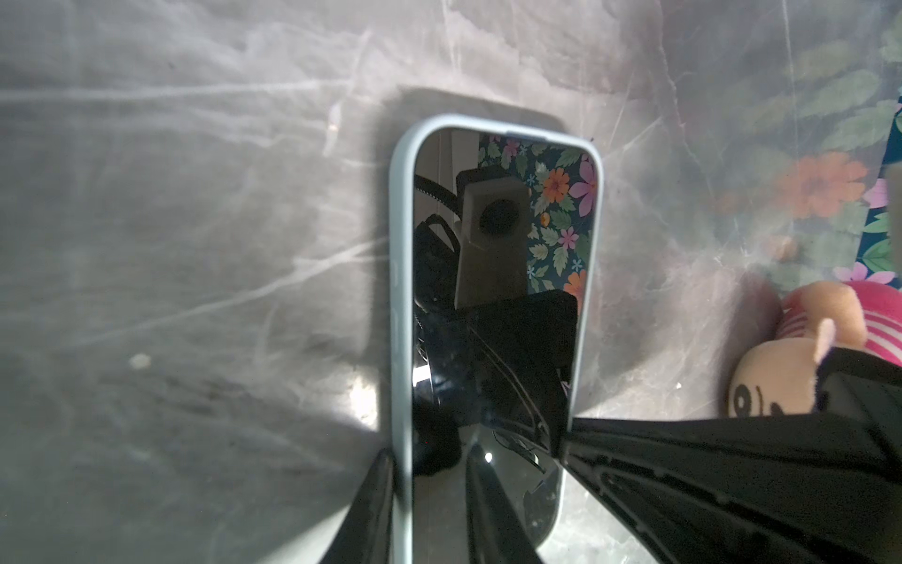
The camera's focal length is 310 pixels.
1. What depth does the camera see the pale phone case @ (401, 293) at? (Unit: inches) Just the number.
3.3
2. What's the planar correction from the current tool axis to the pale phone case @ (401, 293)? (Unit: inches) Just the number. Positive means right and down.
[-0.3, -1.9]
